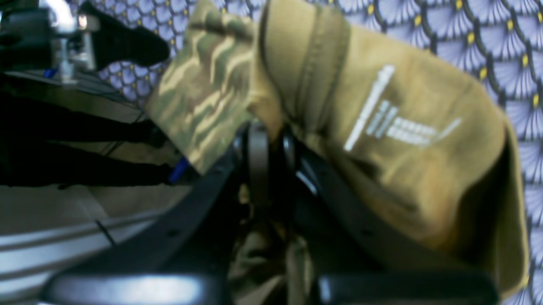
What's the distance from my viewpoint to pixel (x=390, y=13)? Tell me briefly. 7.1 inches, roughly.
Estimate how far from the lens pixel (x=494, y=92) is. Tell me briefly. Roughly 6.1 inches from the viewpoint.
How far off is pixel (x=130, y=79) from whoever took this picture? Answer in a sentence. That's 13.0 inches.
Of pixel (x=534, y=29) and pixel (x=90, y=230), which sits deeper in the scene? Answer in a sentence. That's pixel (x=90, y=230).
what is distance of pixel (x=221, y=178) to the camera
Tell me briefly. Depth: 3.2 inches.
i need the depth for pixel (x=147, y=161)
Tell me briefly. Somewhere near 53.0 inches.
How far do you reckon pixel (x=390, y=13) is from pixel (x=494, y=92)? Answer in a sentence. The distance is about 3.7 inches.
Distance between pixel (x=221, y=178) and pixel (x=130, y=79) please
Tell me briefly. Estimated: 12.9 inches.
